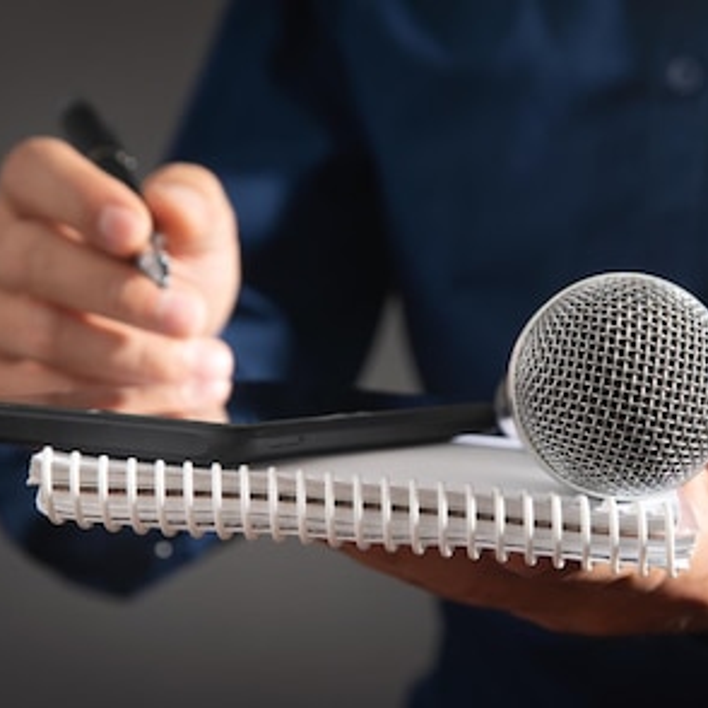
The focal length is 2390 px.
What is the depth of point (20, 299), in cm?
69.1
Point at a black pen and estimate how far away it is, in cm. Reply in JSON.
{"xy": [114, 167], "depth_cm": 70.8}
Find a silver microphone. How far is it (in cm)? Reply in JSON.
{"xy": [620, 386], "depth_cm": 52.8}
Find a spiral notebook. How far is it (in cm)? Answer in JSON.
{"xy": [376, 504], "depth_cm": 51.8}
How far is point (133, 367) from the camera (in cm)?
66.3
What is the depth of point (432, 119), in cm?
81.7
